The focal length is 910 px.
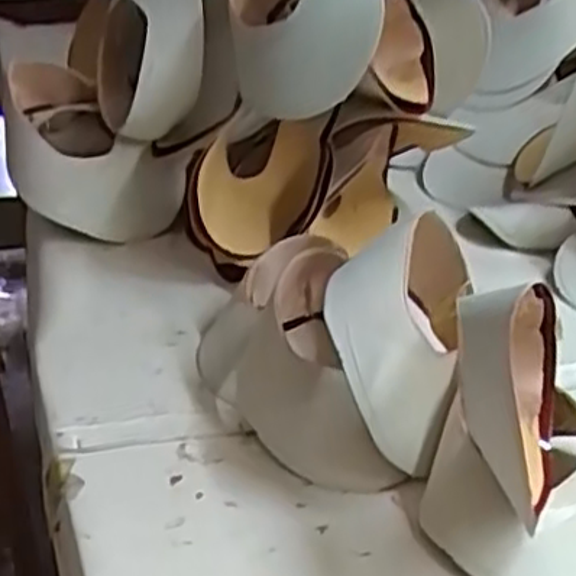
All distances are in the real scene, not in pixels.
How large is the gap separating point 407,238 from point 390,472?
5.83 inches

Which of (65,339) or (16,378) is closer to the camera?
(65,339)

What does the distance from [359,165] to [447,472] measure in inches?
15.29

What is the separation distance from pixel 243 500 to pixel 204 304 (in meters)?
0.227

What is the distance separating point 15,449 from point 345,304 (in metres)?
1.152

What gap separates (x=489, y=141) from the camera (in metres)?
1.011

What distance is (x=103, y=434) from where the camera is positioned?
1.936 ft

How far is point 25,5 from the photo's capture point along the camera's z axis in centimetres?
171.3

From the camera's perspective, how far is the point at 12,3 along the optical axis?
171.3cm

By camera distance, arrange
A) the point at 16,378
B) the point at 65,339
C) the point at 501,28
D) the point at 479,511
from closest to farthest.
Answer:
the point at 479,511, the point at 65,339, the point at 501,28, the point at 16,378

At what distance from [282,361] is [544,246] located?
1.182 ft

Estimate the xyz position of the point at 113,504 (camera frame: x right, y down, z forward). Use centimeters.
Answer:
(-10.3, 12.8, 53.2)

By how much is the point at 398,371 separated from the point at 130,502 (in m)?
0.179

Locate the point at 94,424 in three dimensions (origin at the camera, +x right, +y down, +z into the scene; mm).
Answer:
(-128, 91, 599)

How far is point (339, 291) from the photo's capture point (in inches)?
22.54

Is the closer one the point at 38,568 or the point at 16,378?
the point at 38,568

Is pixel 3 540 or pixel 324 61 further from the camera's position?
pixel 3 540

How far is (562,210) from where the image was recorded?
2.799 ft

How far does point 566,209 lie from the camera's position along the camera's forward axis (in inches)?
33.54

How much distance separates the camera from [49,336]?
688mm

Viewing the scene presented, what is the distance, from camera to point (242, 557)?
0.501 m

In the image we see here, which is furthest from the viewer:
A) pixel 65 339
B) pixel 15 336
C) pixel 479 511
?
pixel 15 336

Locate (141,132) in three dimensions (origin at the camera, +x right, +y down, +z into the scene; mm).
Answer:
(-132, -139, 824)
